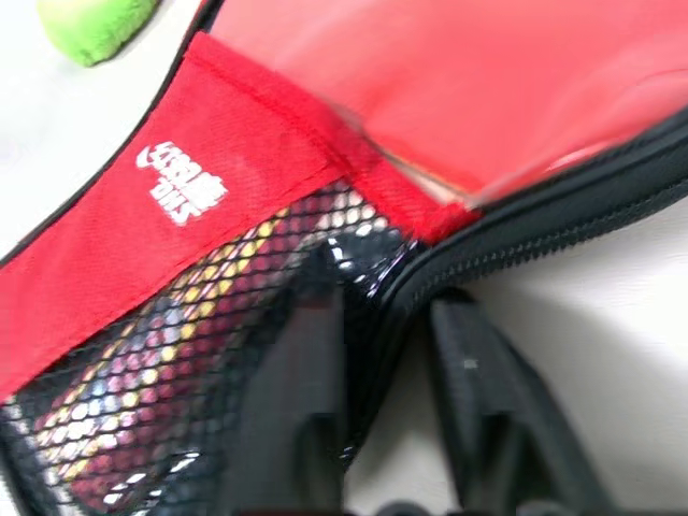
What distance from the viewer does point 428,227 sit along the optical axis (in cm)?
8.6

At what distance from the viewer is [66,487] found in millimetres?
101

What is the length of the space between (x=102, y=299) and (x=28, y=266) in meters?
0.04

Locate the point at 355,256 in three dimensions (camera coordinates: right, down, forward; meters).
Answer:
(0.004, 0.000, 0.092)

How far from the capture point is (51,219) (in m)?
0.14

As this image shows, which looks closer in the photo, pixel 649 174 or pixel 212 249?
pixel 649 174

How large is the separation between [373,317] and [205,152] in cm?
6.5

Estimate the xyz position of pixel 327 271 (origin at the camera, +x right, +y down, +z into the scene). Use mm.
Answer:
(-2, 3, 95)

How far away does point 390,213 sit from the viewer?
3.59 inches

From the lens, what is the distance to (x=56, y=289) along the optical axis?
123 mm

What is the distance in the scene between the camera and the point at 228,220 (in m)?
0.10

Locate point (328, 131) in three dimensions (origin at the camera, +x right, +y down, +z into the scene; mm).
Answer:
(-2, -30, 100)

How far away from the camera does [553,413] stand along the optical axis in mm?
64

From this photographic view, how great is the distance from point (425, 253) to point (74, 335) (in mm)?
96

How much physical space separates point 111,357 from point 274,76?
84 mm

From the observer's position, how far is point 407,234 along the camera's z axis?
88 mm

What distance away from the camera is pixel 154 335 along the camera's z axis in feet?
0.34

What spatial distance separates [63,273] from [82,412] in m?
0.04

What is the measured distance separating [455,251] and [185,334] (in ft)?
0.22
